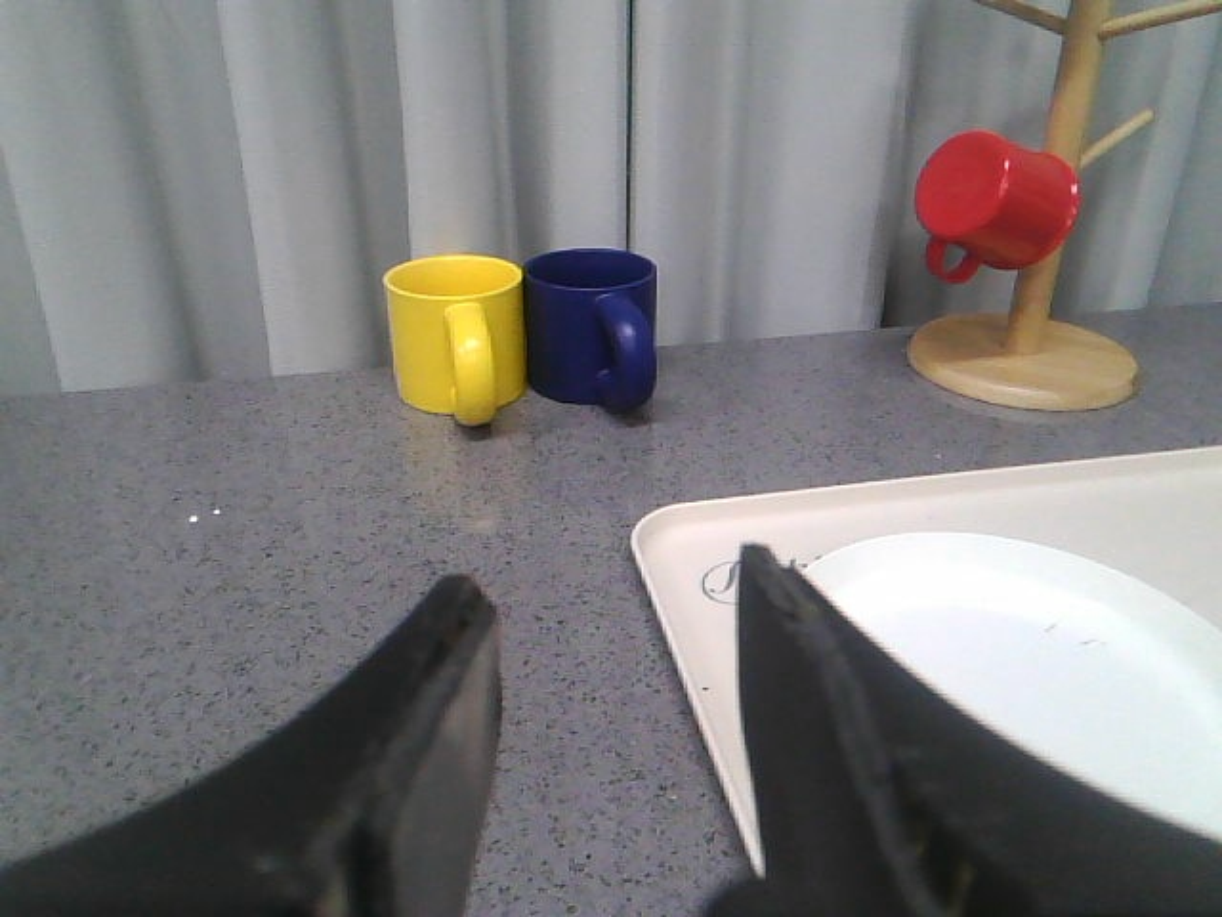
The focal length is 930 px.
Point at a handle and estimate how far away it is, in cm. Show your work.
Pixel: (464, 316)
Edges: (465, 302), (476, 424)
Size in pixels = sqrt((476 - 465)**2 + (424 - 302)**2) = 122 px
True size ~ 7.4 cm
Depth = focal length * true size / size in pixels = 930 * 7.4 / 122 = 56.4 cm
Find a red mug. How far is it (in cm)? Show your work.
Pixel: (999, 199)
Edges: (917, 215), (1076, 185)
Size in pixels = sqrt((1076 - 917)**2 + (215 - 185)**2) = 162 px
True size ~ 9.2 cm
Depth = focal length * true size / size in pixels = 930 * 9.2 / 162 = 52.8 cm
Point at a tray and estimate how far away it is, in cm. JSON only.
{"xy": [1135, 514], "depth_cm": 48.7}
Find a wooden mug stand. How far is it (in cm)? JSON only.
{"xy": [1020, 358], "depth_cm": 64.9}
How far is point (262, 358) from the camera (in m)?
0.680
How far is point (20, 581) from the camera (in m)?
0.448
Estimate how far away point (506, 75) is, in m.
0.629
